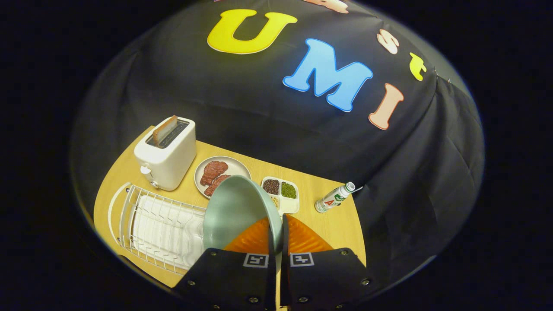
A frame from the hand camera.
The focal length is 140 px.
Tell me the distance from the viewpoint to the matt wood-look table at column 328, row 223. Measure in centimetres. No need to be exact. 51
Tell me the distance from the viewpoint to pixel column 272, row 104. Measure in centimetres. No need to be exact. 55
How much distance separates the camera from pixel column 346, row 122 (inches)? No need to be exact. 24
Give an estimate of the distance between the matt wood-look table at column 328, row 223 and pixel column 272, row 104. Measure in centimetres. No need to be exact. 61
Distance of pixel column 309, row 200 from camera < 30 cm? no
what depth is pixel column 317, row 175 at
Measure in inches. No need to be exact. 34
